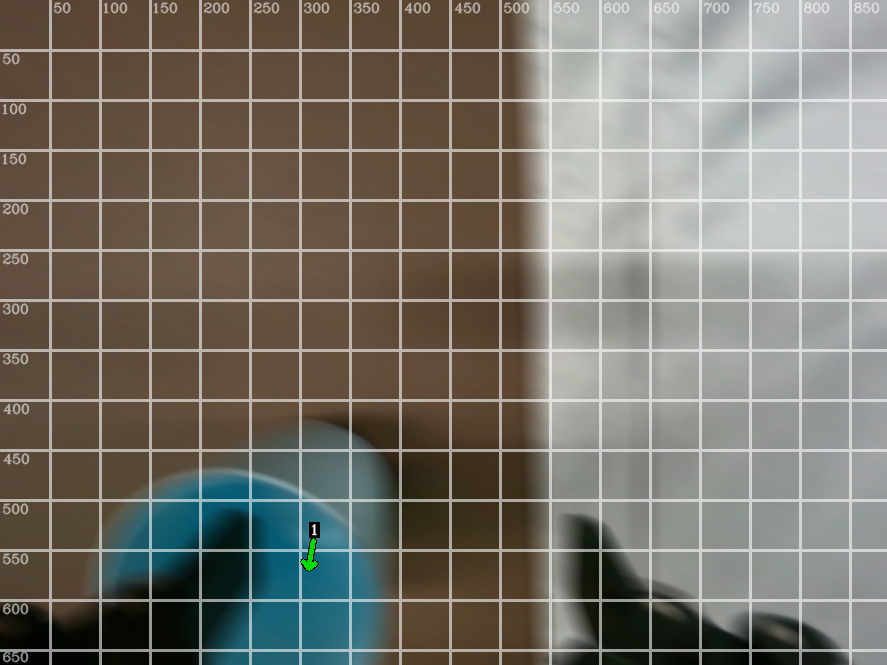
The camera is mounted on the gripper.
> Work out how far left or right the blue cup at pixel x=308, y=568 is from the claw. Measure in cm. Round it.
left by 5 cm
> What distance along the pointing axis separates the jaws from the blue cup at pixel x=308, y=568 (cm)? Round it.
5 cm
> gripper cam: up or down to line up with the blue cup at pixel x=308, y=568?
down
